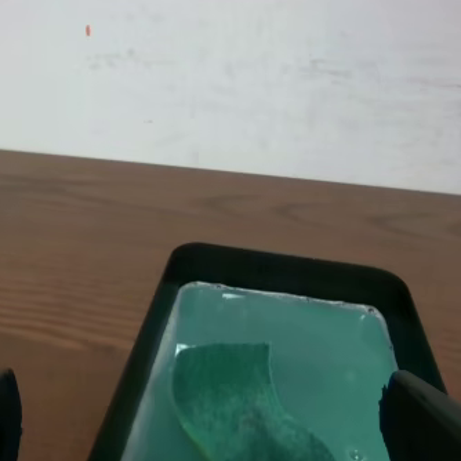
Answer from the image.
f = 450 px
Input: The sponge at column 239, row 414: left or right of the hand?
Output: Right.
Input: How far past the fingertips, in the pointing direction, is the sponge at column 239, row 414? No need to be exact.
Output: 131mm.
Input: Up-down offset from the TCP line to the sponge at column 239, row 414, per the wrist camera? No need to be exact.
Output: Down: 151mm.
